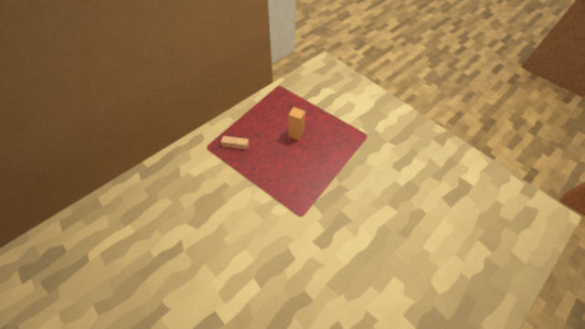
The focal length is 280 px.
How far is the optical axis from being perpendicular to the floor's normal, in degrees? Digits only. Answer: 57
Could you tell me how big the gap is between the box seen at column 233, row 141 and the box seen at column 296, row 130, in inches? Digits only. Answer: 4.2
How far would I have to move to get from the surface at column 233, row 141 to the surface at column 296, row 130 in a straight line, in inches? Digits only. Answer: 6.5
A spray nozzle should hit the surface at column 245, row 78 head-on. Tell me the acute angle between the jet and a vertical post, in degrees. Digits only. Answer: 90
